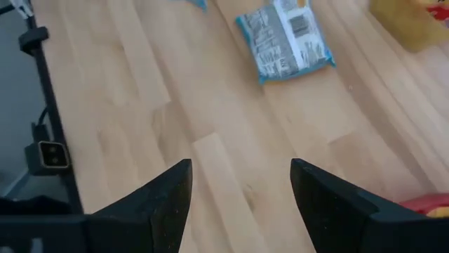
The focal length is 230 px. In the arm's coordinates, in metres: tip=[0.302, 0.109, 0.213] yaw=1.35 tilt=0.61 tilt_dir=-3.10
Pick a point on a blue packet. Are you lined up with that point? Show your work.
Blue packet: pixel (281, 31)
Going straight down, the gripper lands at: (257, 176)
Gap right in the picture ≈ 0.042 m
Gap up in the picture ≈ 0.204 m
Picture right, in the arm's axes = (cos(yaw), sin(yaw)) = (cos(1.35), sin(1.35)) = (0.219, 0.976)
Picture up, in the arm's axes = (-sin(yaw), cos(yaw)) = (-0.976, 0.219)
Move = gap right × picture right + gap up × picture up = 0.042 × (0.219, 0.976) + 0.204 × (-0.976, 0.219) = (-0.190, 0.086) m
Goal = tip + move = (0.302, 0.109) + (-0.190, 0.086) = (0.112, 0.195) m
Length of the move = √((-0.190)² + 0.086²) = 0.209 m
Lined up (within 0.02 m)? 0.209 ≥ 0.02, so no
